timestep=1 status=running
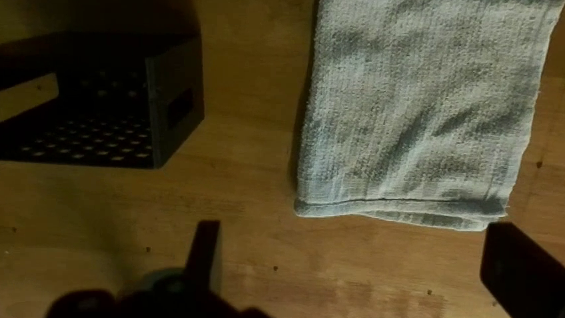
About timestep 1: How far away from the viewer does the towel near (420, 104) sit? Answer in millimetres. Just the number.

438

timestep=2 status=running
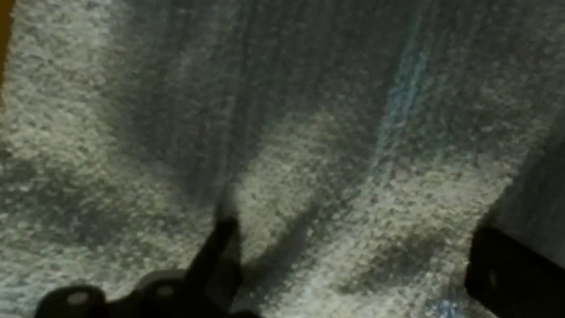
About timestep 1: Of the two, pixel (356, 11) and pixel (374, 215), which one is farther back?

pixel (374, 215)

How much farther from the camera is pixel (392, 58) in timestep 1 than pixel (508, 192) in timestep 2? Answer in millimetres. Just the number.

281

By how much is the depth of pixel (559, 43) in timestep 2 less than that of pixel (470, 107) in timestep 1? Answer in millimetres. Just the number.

300

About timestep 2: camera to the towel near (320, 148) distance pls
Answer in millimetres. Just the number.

140

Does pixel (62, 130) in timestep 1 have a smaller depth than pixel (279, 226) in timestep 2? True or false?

False

